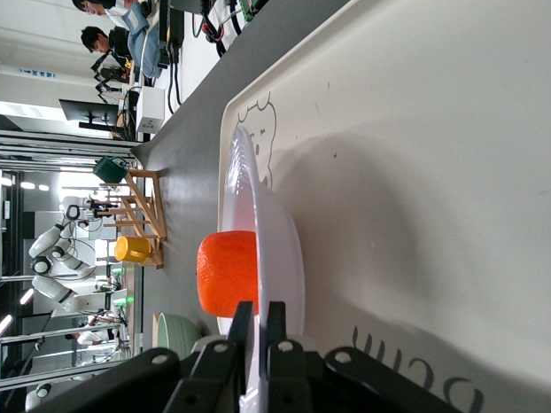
Prompt: Kindly provide the distance between the spot at pixel (340, 153) and the spot at pixel (496, 391).
(A) 3.2 inches (B) 1.8 inches (C) 5.5 inches (D) 1.1 inches
Response: C

Prompt: Which is nearer in depth, the spot at pixel (378, 350) or the spot at pixel (496, 391)?
(A) the spot at pixel (496, 391) (B) the spot at pixel (378, 350)
Response: A

Prompt: Kindly provide the distance between the spot at pixel (378, 350) and the spot at pixel (332, 205).
(A) 1.9 inches (B) 11.5 inches (C) 6.3 inches (D) 3.5 inches
Response: D

